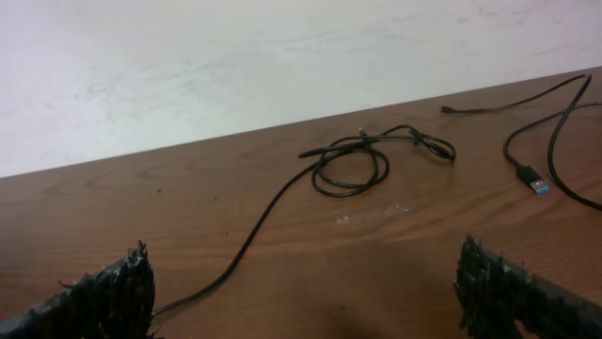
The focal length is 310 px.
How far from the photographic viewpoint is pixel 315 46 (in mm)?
538

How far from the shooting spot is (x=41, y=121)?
60.7 cm

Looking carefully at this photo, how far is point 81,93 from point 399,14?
23.66 inches

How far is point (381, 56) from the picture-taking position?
54.8 cm

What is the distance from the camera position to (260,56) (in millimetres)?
547

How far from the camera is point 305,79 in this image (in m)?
0.567

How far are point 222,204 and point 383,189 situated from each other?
21.9cm

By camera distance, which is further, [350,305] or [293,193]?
[293,193]

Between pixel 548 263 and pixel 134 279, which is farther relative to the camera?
pixel 548 263

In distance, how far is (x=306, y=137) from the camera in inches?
21.54

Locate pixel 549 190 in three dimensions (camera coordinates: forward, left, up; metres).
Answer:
(0.323, -0.269, -0.024)

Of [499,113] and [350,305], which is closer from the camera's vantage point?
[350,305]

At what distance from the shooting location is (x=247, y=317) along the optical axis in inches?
10.75

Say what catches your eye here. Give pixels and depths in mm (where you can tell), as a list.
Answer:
- looped cable [353, 162]
- white wall [281, 56]: 547 mm

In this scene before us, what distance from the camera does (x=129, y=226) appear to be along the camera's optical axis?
432 millimetres

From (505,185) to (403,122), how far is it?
0.210 meters

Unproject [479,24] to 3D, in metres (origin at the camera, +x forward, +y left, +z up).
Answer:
(0.522, -0.312, 0.247)

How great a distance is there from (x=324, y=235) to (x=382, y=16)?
0.393 meters
